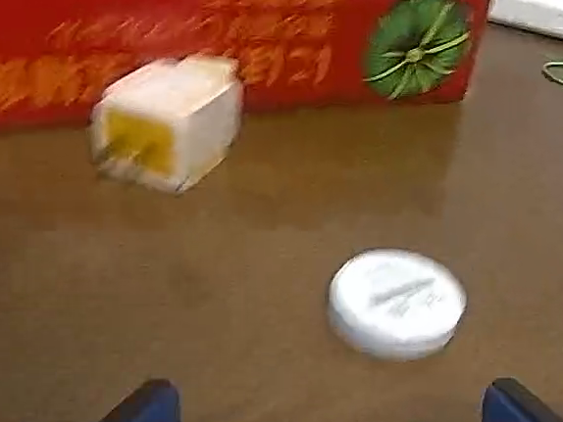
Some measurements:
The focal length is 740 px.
Which way should the camera pan to push the cream plug adapter further from the centre of the view, left or right? Right.
Mirror this picture across its vertical midline: is the red cardboard box at (x=134, y=48) now left or right of centre? Right.
If you ran np.flipud on the photo, which side would the cream plug adapter appear on, left or right? Left.
